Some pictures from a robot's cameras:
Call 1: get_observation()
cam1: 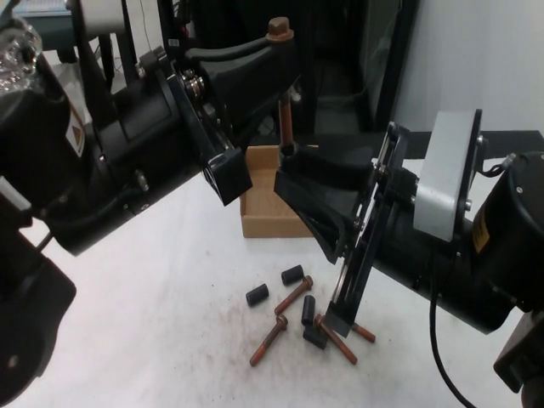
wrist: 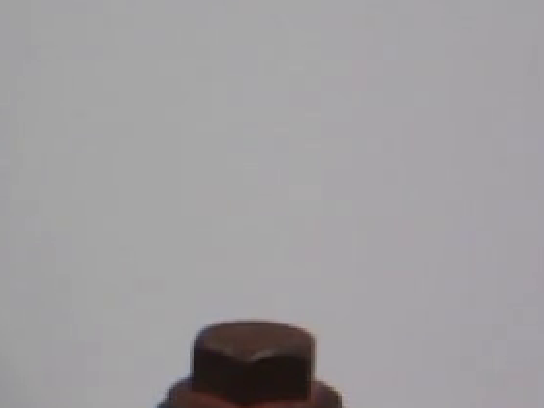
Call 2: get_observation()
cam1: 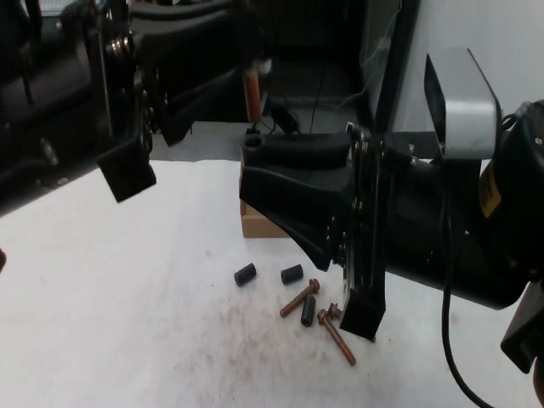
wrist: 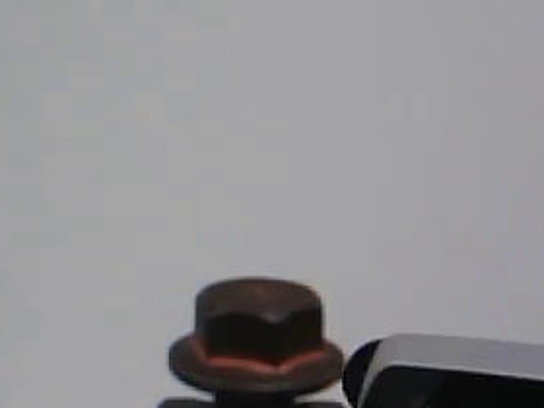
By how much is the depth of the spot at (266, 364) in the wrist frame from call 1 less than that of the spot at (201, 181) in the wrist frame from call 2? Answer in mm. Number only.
557
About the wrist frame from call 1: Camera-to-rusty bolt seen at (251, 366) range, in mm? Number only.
104
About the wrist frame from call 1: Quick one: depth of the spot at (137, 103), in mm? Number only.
700
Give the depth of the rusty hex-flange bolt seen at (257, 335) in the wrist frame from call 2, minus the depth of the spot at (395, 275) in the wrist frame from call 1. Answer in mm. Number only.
-528
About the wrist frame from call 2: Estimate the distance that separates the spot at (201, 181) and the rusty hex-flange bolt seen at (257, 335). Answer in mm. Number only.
556
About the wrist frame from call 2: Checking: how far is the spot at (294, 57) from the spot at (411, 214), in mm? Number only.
128
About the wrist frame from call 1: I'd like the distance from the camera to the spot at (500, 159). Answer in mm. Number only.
595
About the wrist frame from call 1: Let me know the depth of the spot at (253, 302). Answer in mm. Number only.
686
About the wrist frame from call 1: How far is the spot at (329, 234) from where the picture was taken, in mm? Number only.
653
